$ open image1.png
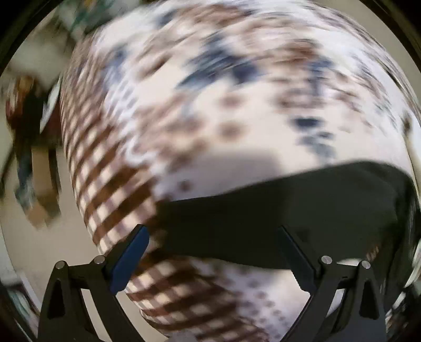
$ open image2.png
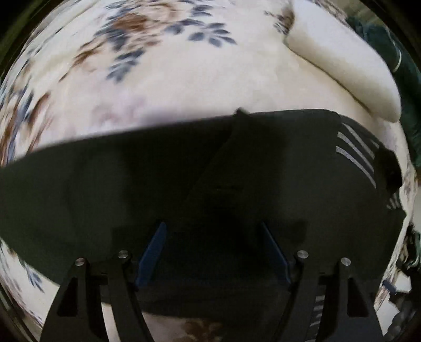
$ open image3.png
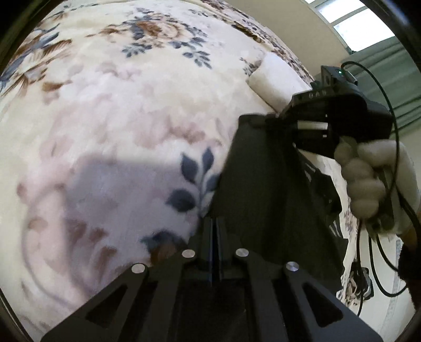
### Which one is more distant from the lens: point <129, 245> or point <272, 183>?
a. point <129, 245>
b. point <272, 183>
b.

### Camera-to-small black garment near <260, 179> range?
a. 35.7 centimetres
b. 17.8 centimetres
b.

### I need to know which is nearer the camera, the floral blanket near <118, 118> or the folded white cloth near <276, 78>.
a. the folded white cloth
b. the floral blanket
b.

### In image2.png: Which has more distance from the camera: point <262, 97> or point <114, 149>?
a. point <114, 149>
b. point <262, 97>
b.

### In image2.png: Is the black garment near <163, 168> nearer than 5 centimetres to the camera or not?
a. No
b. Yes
a.

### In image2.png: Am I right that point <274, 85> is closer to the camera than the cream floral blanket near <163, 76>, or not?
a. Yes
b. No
b.

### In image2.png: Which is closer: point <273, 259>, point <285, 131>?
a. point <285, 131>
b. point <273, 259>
b.

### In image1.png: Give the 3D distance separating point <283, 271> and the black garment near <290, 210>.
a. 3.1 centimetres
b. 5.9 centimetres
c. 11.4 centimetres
b.

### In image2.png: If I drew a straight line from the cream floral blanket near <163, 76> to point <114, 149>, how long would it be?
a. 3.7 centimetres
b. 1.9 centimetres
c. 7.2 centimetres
c.

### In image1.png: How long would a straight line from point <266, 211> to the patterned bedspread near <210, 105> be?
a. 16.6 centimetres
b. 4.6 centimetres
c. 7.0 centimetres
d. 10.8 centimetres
d.

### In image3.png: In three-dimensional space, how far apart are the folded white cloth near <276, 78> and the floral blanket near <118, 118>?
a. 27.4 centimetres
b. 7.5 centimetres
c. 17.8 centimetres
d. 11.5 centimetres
a.

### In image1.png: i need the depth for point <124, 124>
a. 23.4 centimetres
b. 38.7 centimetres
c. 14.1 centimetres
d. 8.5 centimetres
c.

